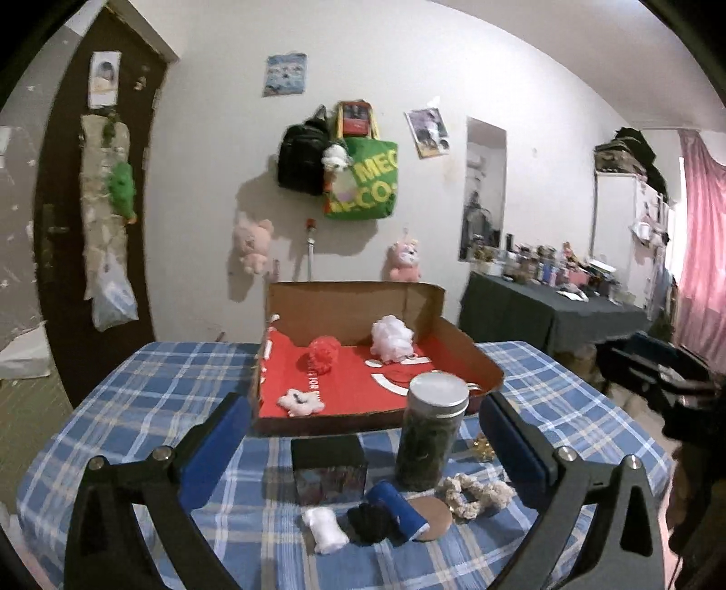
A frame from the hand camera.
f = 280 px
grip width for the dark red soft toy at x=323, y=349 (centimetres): 5.1
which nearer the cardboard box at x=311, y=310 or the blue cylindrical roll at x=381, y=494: blue cylindrical roll
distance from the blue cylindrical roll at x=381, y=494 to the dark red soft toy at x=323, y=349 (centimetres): 28.0
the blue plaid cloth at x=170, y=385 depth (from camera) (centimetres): 38.4
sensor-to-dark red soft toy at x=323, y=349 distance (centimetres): 47.3
